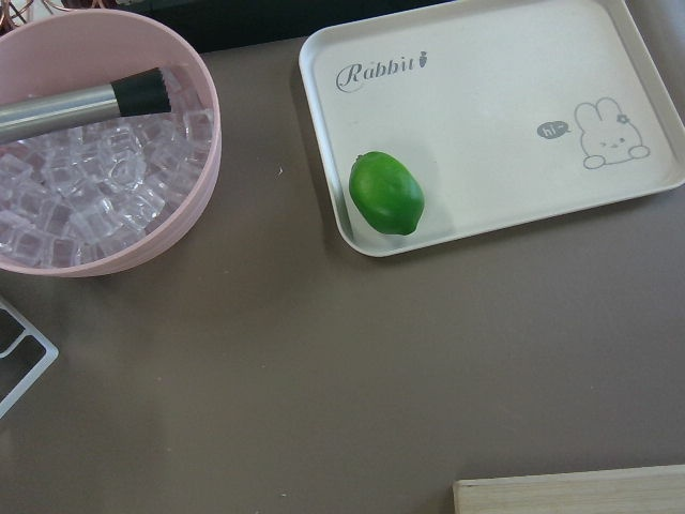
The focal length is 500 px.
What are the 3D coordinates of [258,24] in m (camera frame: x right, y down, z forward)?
(-0.076, -0.212, 0.447)

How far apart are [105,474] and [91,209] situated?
191 mm

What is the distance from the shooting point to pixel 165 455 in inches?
14.29

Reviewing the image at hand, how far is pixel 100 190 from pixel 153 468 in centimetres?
20.3

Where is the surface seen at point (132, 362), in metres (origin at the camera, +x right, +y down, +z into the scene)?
(-0.162, 0.079, 0.382)

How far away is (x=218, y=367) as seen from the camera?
38.0cm

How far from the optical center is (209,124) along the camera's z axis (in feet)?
1.167

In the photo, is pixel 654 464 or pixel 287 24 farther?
pixel 287 24

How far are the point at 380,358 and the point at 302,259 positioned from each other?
0.326 ft

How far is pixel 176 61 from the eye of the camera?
1.186 feet

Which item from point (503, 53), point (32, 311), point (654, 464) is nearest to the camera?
point (654, 464)

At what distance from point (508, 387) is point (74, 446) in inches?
12.78

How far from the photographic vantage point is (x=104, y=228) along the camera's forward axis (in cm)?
33.2

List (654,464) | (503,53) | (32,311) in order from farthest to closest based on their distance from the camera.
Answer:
(503,53)
(32,311)
(654,464)

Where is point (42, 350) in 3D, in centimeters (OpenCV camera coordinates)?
(-23.0, 6.9, 37.9)

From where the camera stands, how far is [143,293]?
15.60 inches

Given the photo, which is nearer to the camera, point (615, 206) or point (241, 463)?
point (241, 463)

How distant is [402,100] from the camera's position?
43.7 centimetres

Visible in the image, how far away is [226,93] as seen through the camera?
1.460ft

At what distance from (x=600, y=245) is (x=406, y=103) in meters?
0.201

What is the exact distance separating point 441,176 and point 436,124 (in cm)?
4.9

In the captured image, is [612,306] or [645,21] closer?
[612,306]

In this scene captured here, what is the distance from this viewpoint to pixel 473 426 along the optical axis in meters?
0.365
